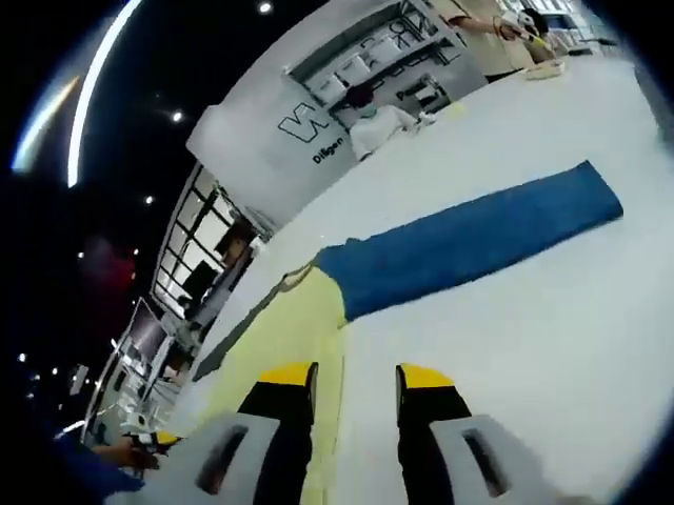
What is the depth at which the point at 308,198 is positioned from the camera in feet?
9.393

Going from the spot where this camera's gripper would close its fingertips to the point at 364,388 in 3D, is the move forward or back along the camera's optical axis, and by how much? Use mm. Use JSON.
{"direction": "forward", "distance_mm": 38}

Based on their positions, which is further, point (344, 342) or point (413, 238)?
point (413, 238)

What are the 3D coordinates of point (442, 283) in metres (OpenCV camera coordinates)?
(0.082, 0.017, 0.185)

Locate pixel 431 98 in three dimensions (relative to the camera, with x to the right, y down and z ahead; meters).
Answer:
(0.771, -1.583, 1.590)

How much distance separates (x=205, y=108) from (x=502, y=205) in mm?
3491

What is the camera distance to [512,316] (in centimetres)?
12.1

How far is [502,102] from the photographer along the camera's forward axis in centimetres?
37.6

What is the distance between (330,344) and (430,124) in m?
0.826

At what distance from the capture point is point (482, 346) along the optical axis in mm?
124

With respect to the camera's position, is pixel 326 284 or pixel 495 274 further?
pixel 326 284

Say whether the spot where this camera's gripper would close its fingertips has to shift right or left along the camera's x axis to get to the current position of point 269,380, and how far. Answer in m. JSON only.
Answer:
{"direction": "left", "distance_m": 0.046}

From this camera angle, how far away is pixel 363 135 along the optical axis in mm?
1486

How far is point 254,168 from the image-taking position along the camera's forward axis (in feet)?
8.446

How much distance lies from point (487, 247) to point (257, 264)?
1032mm

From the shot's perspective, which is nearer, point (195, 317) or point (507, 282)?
point (507, 282)

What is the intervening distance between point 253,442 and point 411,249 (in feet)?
0.776

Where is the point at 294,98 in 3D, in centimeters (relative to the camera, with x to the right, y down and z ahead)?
(-68.7, -203.5, 211.7)

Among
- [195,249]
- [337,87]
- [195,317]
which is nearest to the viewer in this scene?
[337,87]

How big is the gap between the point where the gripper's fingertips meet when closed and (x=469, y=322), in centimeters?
8.0

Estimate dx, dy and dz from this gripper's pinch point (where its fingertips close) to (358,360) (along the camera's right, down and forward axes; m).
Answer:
(-0.004, 0.035, 0.067)

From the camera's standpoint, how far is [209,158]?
240.5cm

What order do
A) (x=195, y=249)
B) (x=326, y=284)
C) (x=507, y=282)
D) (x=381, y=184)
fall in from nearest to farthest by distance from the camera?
(x=507, y=282) < (x=326, y=284) < (x=381, y=184) < (x=195, y=249)

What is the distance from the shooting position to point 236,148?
7.872 feet

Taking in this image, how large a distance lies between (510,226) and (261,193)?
304.6 cm

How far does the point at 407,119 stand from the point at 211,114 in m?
2.599

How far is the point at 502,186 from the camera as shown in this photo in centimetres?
20.7
